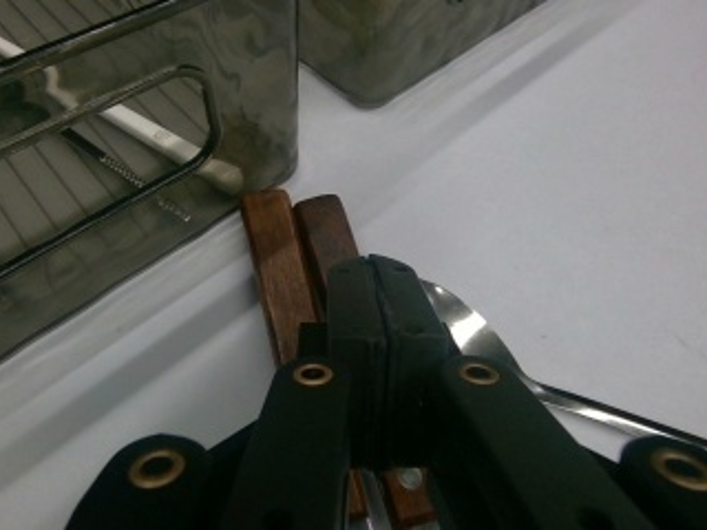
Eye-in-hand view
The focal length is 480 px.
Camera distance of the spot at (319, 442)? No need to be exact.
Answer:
6cm.
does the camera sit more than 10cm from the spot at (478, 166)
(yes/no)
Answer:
Yes.
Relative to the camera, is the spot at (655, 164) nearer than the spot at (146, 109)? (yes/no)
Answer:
No.
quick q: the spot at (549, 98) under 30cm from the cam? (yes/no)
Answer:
Yes.
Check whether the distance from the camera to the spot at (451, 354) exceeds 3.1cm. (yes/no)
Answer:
Yes.
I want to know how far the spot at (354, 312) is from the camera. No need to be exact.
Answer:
8cm.
